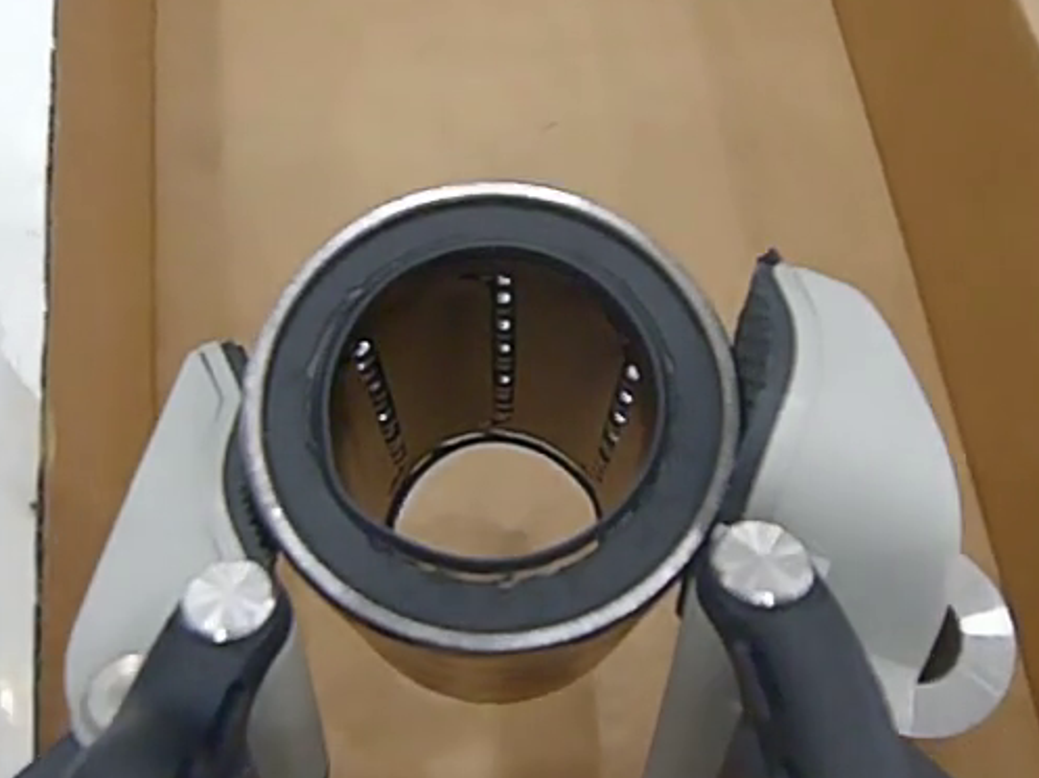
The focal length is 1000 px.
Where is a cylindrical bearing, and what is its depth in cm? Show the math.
Location: (308, 456)
Opposite edges: (489, 182), (489, 657)
Apparent size = 657 − 182 = 475 px
Physical size ≈ 5.1 cm
Depth = focal length × physical size ÷ apparent size = 1000 × 5.1 ÷ 475 = 10.7 cm
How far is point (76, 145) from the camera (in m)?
0.210
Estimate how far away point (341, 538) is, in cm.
10.1
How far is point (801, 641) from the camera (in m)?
0.082
